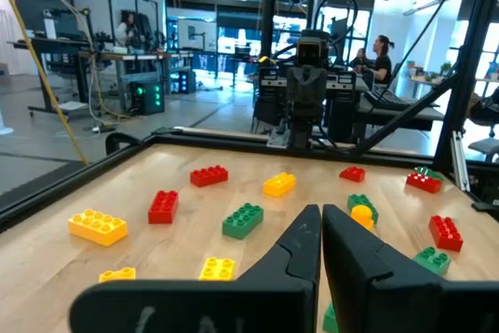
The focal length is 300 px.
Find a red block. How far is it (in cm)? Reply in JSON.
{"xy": [442, 228], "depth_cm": 45.3}
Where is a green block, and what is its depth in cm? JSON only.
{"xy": [241, 222], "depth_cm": 41.9}
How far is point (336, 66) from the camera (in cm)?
59.0
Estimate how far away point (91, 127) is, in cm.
382.6
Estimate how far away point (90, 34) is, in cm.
392.4
